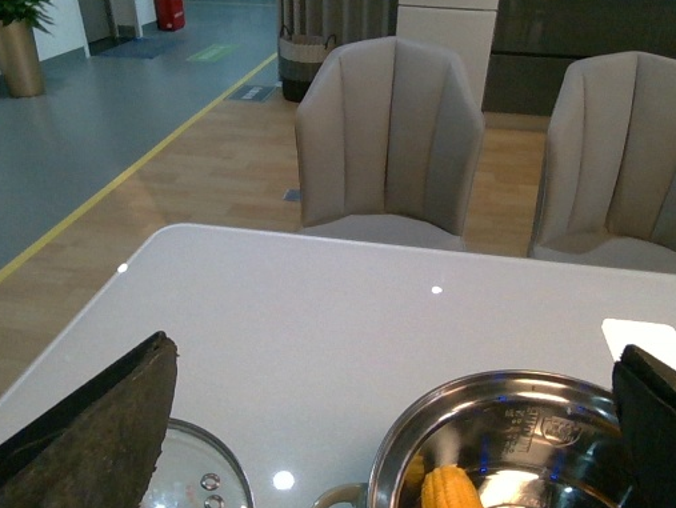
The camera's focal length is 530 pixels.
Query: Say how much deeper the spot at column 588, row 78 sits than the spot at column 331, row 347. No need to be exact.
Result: 61cm
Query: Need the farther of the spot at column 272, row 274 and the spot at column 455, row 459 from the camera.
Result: the spot at column 272, row 274
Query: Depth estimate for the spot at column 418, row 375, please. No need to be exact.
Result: 60cm
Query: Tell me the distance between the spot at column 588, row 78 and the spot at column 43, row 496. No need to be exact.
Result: 142cm
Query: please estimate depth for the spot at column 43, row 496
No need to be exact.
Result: 6cm
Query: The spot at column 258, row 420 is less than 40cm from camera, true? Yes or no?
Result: no
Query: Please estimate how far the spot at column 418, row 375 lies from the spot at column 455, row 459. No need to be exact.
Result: 21cm
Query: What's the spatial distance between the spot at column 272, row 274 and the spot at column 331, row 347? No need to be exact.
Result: 18cm
